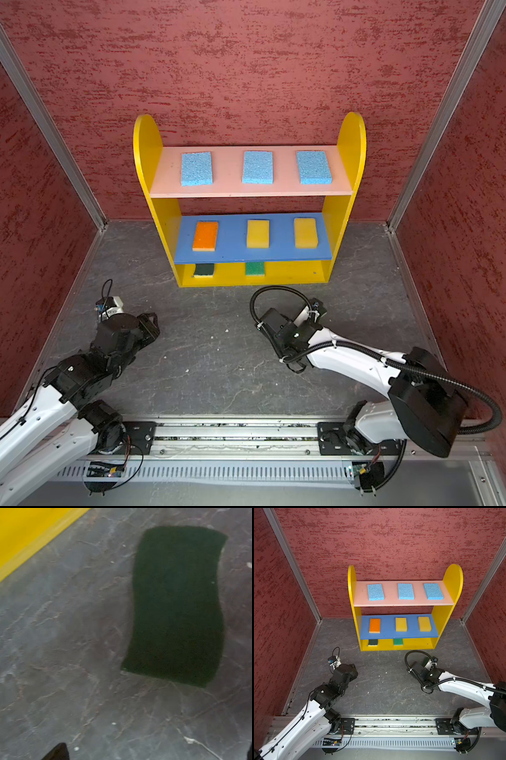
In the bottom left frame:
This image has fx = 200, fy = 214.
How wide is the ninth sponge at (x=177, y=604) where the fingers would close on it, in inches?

3.0 inches

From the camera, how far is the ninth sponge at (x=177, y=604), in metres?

0.169 metres

